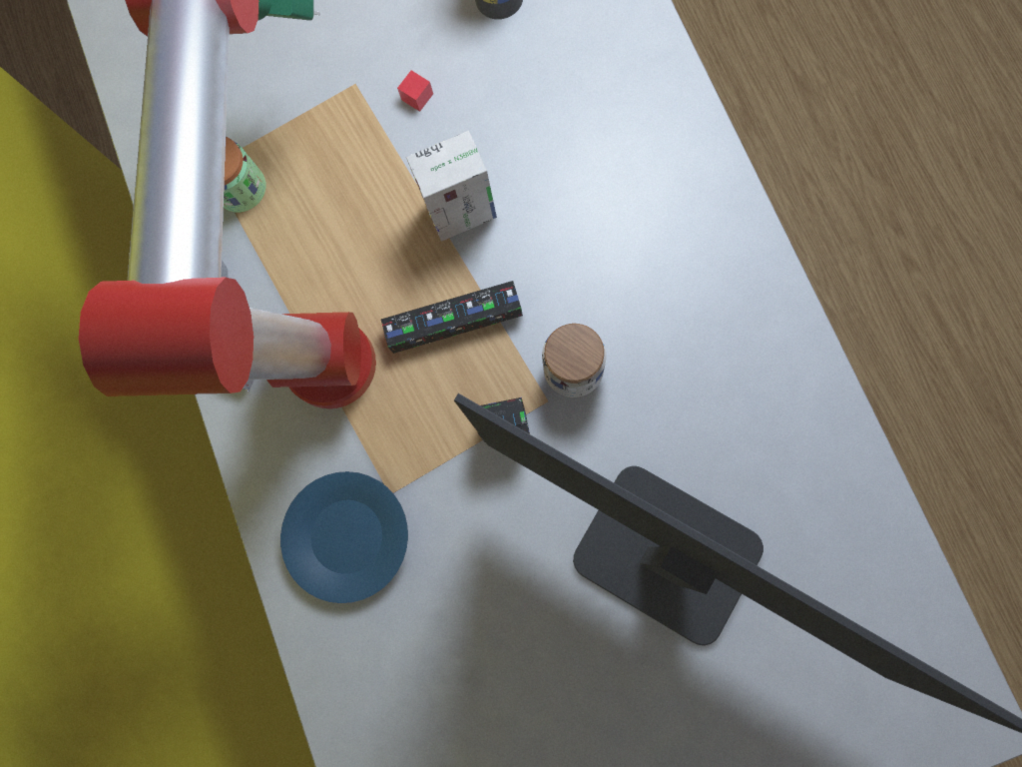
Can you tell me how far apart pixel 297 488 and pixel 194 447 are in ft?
2.473

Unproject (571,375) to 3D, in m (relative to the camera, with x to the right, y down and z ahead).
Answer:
(0.079, -0.011, 1.132)

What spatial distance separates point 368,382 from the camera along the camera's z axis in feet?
4.057

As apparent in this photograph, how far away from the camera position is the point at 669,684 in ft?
3.782

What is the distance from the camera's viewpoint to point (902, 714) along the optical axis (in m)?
1.127

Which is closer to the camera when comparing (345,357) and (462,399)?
(462,399)

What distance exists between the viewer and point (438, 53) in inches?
53.09

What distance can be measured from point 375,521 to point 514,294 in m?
0.374

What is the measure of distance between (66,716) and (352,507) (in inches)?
17.28

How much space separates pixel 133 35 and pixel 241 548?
1.064 meters

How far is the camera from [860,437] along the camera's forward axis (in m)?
1.197

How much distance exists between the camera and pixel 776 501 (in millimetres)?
1188

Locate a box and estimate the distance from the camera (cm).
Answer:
(451, 317), 122.2 cm

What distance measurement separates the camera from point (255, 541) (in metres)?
1.224

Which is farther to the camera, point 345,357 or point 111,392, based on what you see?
point 345,357

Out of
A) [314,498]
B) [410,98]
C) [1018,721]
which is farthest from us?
[410,98]

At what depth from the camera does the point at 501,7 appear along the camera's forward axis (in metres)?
1.323

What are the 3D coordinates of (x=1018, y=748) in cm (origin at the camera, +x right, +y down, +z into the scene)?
(65.1, 46.8, 111.1)

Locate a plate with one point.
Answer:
(343, 537)
